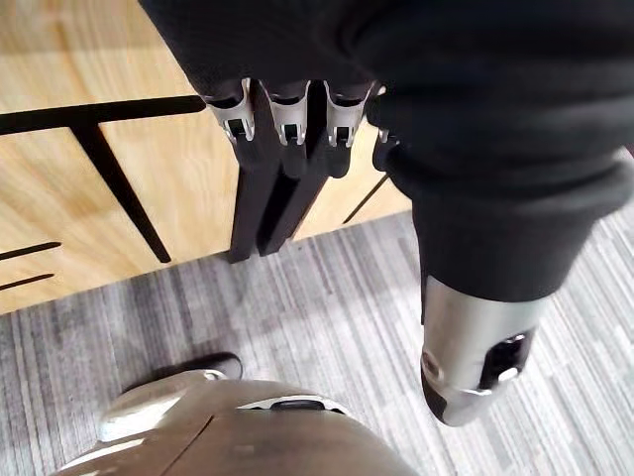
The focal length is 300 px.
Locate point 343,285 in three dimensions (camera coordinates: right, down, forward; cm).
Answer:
(4.6, 9.7, 76.6)

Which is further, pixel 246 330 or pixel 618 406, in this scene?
pixel 618 406

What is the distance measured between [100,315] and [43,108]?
1.763ft

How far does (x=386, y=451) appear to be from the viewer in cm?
18.6

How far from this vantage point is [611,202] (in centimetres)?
5.6

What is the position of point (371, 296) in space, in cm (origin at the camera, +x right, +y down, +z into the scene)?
(12.2, 12.7, 78.1)

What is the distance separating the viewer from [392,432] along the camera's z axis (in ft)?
2.30

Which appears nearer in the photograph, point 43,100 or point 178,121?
point 43,100

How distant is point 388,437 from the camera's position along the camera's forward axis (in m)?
0.70

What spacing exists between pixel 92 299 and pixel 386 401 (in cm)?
68.0

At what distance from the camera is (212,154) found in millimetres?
307

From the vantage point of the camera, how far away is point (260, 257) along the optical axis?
722mm

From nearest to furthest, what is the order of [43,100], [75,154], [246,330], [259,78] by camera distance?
[259,78]
[43,100]
[75,154]
[246,330]

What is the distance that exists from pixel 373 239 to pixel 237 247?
379 millimetres

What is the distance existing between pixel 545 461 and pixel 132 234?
3.615 feet

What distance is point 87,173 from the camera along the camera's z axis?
0.882 feet

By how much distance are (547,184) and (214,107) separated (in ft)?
0.39

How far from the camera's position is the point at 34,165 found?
0.24 meters

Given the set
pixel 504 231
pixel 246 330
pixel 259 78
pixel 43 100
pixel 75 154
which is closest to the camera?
pixel 504 231

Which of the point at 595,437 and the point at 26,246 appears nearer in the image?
the point at 26,246

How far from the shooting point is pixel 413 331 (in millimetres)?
786

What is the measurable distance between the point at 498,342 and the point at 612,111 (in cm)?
5.9

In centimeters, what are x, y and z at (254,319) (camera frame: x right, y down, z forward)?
(-16.3, 16.5, 68.3)
